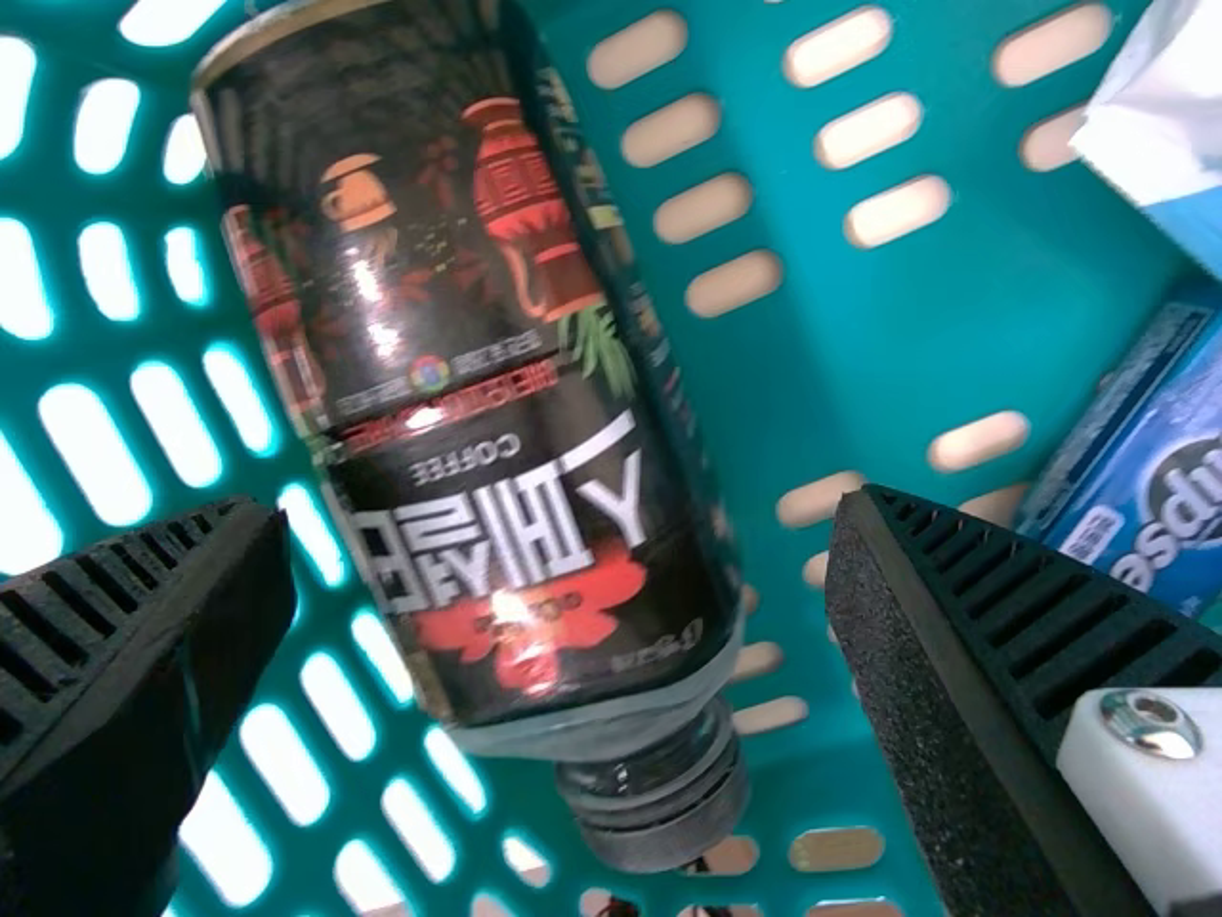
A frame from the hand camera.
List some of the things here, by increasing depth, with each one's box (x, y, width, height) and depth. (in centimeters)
- white plastic wrapper: [1073, 0, 149, 277]; 11.9 cm
- blue gum package: [1016, 283, 206, 346]; 14.6 cm
- teal plastic basket: [0, 0, 1182, 917]; 16.1 cm

